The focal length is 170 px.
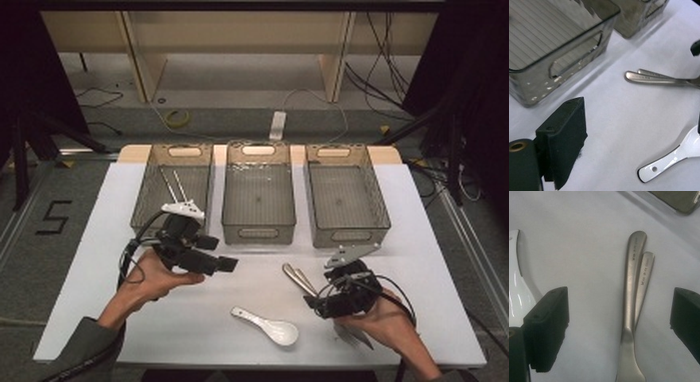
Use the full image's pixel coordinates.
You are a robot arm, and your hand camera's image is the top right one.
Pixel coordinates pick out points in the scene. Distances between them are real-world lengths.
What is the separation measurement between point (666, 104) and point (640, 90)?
0.046 metres

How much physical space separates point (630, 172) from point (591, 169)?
0.152 feet

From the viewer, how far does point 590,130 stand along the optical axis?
21.9cm

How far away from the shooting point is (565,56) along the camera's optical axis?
0.682ft

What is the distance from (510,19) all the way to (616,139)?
229 millimetres

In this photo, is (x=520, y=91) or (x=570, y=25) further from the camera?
(x=570, y=25)

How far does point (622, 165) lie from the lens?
0.206 meters

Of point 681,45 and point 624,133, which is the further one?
point 681,45

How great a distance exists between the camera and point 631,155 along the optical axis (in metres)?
0.213

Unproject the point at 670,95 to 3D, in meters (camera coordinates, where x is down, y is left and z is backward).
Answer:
(0.001, -0.108, -0.269)

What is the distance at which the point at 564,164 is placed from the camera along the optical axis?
2.96 inches

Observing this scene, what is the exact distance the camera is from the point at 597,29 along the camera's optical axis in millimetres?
201

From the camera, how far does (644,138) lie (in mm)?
226

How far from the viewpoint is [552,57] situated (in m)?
0.171

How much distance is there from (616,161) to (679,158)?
3.20 inches

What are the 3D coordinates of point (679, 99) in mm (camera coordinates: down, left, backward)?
(6, -124, -270)

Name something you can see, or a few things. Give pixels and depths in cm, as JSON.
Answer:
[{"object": "steel utensils", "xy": [667, 79], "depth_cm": 27.6}, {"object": "spoon", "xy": [675, 157], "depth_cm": 21.0}]

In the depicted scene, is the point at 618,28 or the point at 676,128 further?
the point at 618,28
